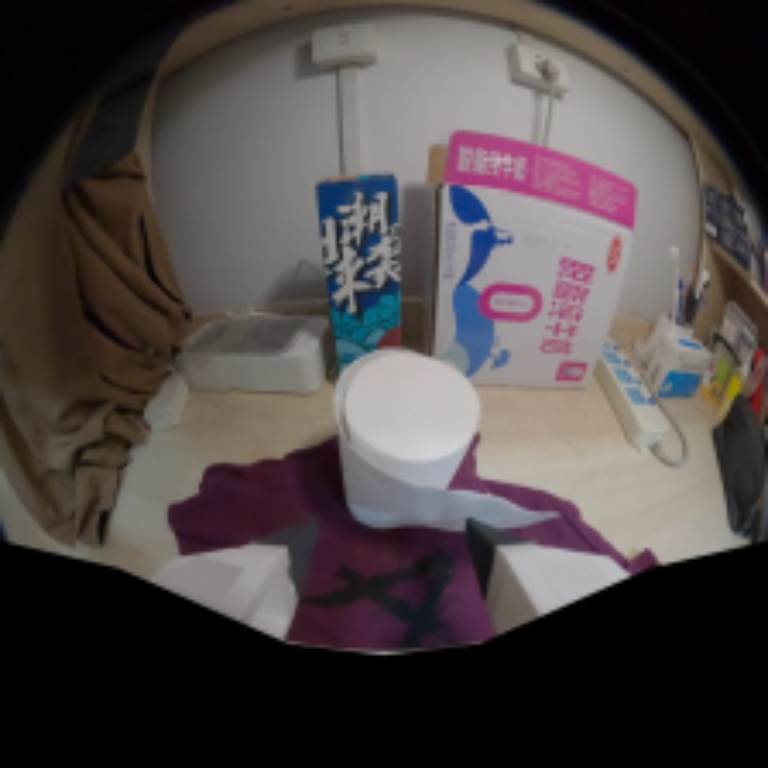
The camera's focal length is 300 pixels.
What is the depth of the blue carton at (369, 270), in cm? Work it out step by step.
Real size ~ 6.6 cm
Opposite edges: (326, 274), (398, 268)
Size in pixels = sqrt((398 - 326)**2 + (274 - 268)**2) = 72 px
Depth = focal length * real size / size in pixels = 300 * 6.6 / 72 = 27.5 cm
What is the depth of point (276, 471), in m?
0.230
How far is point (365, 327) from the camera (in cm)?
29.4
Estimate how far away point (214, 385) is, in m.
0.353
